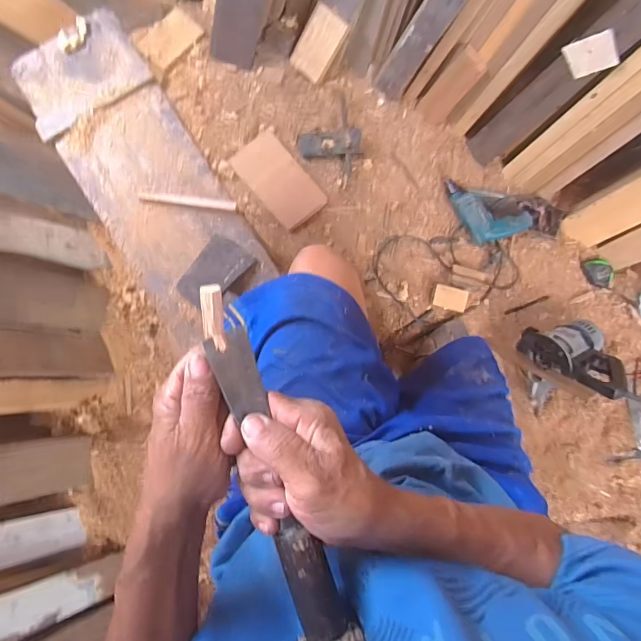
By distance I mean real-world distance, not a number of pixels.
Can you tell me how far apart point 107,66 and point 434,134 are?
921mm

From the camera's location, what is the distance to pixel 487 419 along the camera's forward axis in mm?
633

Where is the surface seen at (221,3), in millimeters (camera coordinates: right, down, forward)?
(-246, -785, 1102)

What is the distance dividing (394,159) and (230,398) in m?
1.175

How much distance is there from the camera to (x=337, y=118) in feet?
4.275

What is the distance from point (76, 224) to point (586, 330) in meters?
1.358

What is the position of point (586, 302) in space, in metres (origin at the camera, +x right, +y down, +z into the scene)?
(0.765, -0.052, 1.277)

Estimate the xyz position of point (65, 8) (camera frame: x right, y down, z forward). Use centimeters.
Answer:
(-56.2, -68.7, 97.9)

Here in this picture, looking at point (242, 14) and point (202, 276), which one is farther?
point (242, 14)

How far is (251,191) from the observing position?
1.249 m

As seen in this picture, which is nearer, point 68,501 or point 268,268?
point 268,268

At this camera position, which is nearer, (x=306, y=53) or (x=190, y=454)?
(x=190, y=454)

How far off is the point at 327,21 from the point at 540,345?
1033 mm

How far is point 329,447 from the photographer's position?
11.66 inches

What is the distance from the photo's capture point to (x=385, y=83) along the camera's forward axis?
125.9 cm

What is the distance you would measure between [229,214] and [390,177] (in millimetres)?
786

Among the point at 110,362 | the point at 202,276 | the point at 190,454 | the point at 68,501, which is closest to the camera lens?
the point at 190,454

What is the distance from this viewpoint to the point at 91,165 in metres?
0.689

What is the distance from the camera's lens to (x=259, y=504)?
1.000 ft

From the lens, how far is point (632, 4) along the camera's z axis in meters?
0.861

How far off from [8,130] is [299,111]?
718mm

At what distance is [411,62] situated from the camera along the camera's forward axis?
47.61 inches

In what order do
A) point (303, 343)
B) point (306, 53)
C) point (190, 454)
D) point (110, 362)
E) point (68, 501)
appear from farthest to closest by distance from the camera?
point (306, 53), point (110, 362), point (68, 501), point (303, 343), point (190, 454)
